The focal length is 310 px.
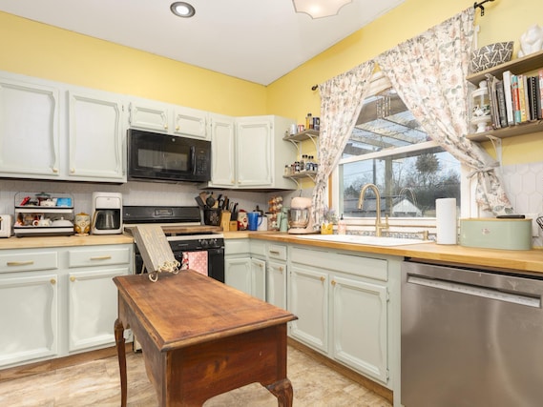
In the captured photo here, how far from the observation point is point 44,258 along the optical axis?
7.40 feet

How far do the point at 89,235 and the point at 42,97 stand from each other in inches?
46.6

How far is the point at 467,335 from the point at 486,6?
205 cm

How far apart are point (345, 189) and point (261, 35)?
172cm

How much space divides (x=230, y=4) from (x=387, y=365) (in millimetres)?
2919

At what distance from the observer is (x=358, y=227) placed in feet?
9.61

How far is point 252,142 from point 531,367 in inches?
115

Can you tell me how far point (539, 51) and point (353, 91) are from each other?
1437 millimetres

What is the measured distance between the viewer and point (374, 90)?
283cm

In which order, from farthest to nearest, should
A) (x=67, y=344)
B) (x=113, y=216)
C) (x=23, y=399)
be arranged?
(x=113, y=216), (x=67, y=344), (x=23, y=399)

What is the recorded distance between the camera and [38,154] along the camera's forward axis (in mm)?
2520

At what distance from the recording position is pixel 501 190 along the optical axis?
6.33 feet

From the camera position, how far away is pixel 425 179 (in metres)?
2.49

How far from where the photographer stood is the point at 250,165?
355cm

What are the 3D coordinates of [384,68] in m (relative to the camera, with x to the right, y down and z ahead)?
(0.94, -1.14, 2.65)

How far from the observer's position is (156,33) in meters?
3.04

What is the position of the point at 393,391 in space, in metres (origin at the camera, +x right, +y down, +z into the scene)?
(0.73, 1.12, 1.89)

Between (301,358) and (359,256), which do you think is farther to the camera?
(301,358)

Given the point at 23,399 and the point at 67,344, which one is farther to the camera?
the point at 67,344

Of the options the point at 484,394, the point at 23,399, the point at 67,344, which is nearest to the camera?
the point at 484,394

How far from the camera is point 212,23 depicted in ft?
9.43

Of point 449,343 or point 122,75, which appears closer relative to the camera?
point 449,343

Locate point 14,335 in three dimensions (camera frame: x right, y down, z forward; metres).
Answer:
(-1.79, 0.92, 2.16)
